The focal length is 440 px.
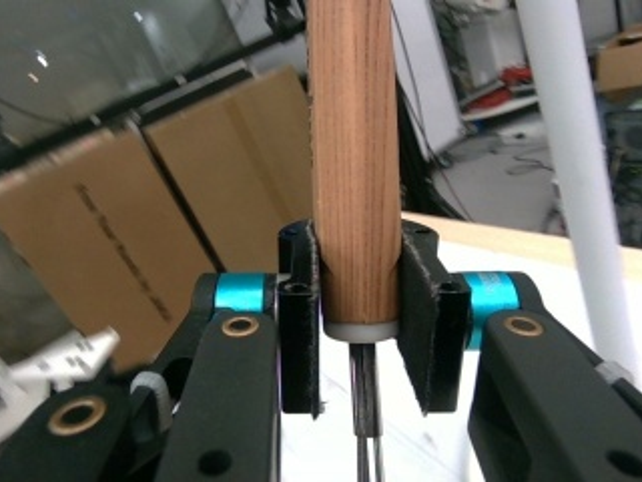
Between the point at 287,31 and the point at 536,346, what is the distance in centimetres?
137.8

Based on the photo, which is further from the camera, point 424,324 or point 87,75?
point 87,75

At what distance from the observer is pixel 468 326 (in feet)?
0.25

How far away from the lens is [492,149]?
2.53m

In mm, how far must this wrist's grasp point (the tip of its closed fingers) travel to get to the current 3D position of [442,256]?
500

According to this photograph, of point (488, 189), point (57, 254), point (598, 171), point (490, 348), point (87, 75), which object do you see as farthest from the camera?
point (87, 75)

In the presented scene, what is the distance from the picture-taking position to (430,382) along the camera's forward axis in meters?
0.08

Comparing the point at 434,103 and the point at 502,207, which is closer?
the point at 502,207

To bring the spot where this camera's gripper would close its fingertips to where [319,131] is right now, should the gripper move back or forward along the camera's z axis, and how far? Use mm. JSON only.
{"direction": "back", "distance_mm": 22}

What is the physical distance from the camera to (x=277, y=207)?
2.08m

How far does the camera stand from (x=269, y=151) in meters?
2.02

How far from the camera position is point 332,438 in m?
0.40

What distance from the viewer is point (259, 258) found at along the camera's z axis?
2086mm

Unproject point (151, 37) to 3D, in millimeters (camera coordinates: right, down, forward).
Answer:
(-1005, -1207, 2538)

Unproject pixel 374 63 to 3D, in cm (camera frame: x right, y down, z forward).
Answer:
(1.1, -3.6, 8.7)

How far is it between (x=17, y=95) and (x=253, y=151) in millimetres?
1422

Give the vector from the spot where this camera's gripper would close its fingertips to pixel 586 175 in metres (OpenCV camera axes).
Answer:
(0.109, -0.034, 0.078)

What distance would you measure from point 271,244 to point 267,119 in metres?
0.58

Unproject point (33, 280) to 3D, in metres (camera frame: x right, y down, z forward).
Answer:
(-1.666, 0.226, 2.461)

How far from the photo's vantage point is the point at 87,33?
7.839 feet

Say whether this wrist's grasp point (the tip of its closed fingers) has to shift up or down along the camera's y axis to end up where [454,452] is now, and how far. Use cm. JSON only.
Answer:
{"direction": "down", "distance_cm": 16.0}

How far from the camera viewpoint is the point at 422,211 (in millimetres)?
1640

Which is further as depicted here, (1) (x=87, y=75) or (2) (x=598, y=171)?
(1) (x=87, y=75)

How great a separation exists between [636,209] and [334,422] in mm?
1524

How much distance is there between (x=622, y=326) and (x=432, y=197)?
4.646 feet

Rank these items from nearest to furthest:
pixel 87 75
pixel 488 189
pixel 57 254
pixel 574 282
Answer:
pixel 574 282, pixel 57 254, pixel 488 189, pixel 87 75

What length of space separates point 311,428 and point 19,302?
8.751 feet
